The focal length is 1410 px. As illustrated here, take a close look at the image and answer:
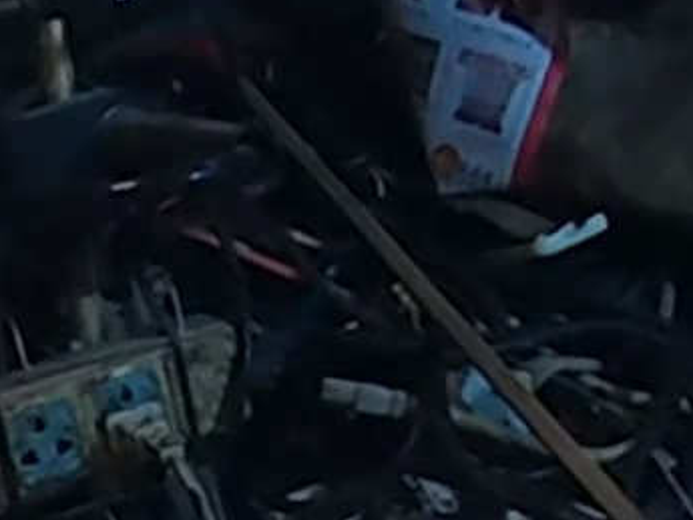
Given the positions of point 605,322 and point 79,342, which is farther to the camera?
point 605,322

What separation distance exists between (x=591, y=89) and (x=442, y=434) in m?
0.241

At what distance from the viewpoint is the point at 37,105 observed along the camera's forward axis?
24.49 inches

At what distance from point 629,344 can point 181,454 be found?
0.271 metres

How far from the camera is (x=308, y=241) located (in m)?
0.804

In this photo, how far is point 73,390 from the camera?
0.595 m

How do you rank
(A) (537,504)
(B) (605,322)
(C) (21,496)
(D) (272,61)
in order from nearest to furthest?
(C) (21,496) < (A) (537,504) < (B) (605,322) < (D) (272,61)

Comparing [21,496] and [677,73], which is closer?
[21,496]

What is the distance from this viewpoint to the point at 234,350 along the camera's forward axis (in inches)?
25.01

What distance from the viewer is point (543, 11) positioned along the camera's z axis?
806 mm

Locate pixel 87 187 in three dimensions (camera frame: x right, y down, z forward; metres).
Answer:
(-0.114, -0.032, 0.619)

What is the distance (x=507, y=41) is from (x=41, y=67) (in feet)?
0.972

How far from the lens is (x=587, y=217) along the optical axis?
31.15 inches

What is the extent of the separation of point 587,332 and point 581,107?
13.5cm

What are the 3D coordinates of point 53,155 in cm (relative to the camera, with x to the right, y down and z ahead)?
(-12.9, -4.6, 62.0)

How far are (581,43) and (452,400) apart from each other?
26.8 cm

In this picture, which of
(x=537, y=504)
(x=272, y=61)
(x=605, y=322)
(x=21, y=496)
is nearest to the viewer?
(x=21, y=496)

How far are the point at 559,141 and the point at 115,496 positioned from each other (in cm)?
32.2

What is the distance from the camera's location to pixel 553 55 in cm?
80.5

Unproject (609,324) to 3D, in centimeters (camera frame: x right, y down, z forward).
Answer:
(13.6, 3.4, 74.3)

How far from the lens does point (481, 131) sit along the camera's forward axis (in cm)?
80.7

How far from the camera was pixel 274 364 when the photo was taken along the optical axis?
0.700 meters
